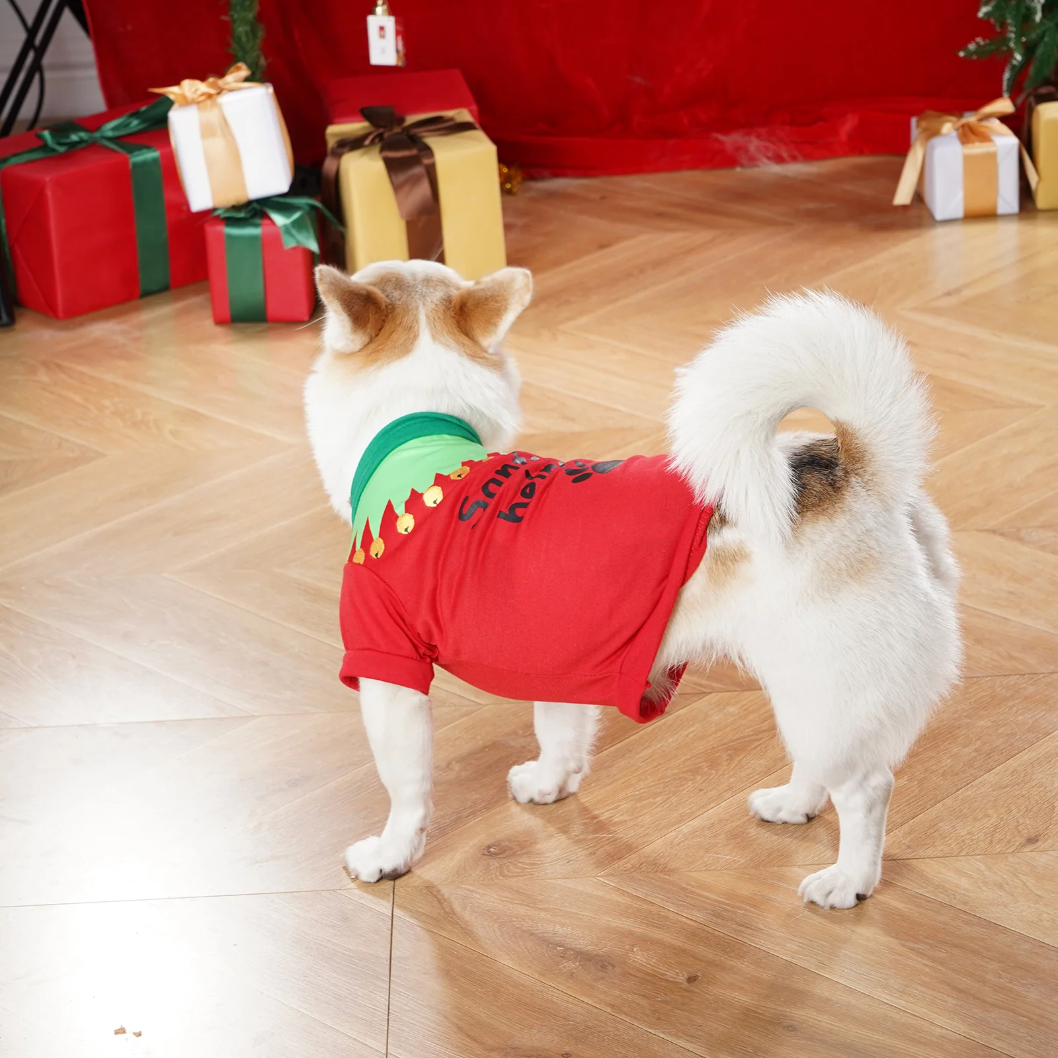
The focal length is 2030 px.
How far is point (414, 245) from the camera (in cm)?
253.4
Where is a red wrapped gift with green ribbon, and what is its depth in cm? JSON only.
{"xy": [264, 259], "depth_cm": 249.7}
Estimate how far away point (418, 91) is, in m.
2.732
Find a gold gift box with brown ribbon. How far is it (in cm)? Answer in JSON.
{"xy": [415, 192], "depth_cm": 249.8}
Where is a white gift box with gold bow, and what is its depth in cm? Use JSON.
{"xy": [229, 140], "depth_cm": 248.2}
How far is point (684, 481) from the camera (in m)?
1.583
